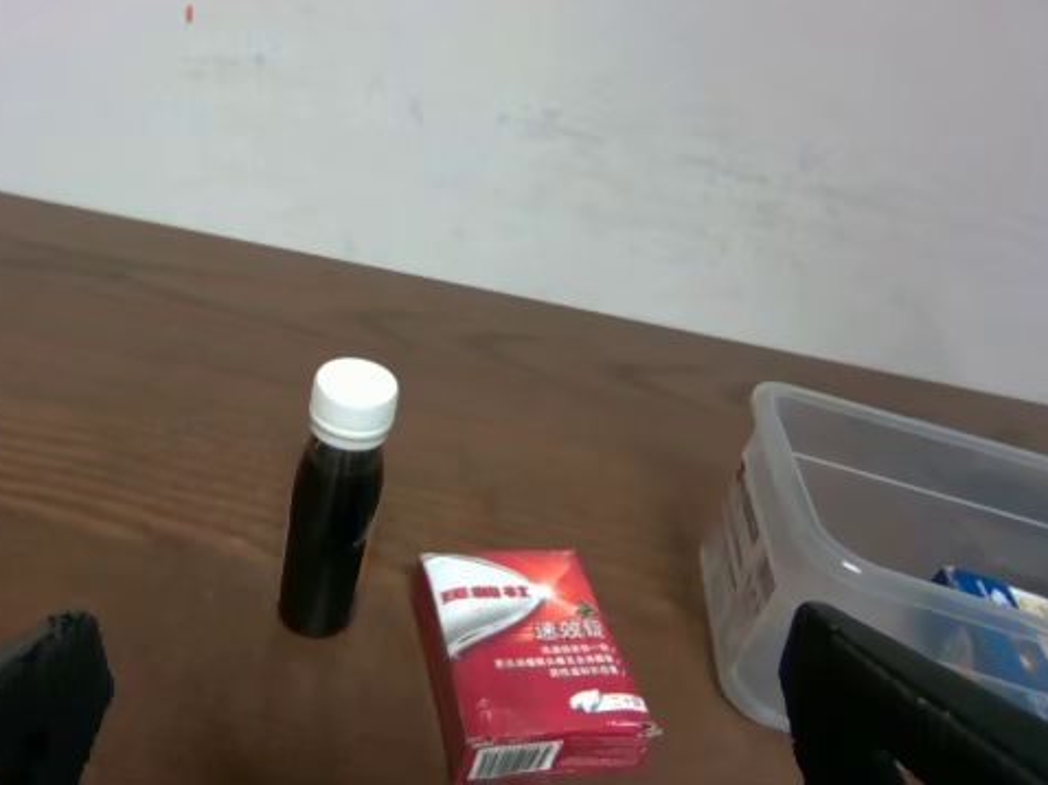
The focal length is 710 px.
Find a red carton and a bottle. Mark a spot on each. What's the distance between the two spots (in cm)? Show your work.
Red carton: at (542, 709), depth: about 24.4 cm
Bottle: at (338, 487), depth: about 25.0 cm
Difference across the image: about 10.3 cm
Depth difference = 25.0 - 24.4 = 0.6 cm
Straight-line distance = sqrt(difference across the image^2 + depth difference^2) = sqrt(10.3^2 + 0.6^2) = 10.3 cm
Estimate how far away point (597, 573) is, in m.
0.357
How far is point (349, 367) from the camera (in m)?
0.245
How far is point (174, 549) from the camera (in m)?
0.314
